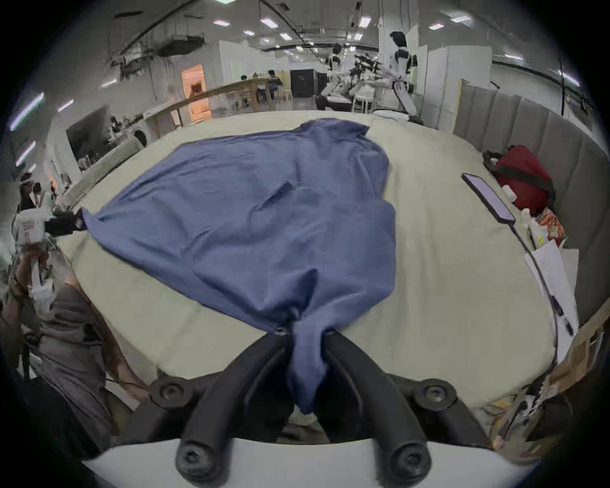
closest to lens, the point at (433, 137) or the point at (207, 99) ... The point at (433, 137).
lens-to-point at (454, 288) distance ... 13.9 centimeters.
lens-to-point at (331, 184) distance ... 20.7 centimeters.
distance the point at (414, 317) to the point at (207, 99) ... 833.8 centimeters.
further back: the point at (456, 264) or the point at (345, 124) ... The point at (345, 124).
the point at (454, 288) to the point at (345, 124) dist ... 42.3 centimeters.
